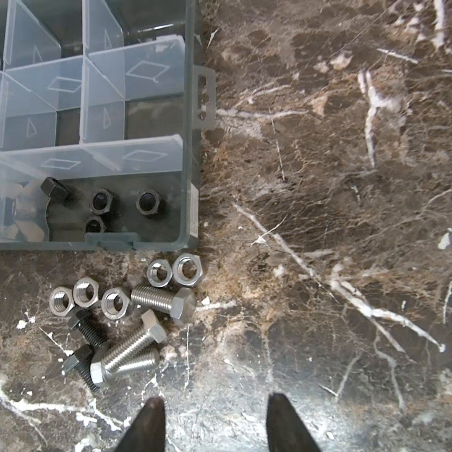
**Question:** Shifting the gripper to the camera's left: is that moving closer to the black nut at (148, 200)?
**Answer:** yes

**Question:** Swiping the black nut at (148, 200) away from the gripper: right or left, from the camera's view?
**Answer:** left

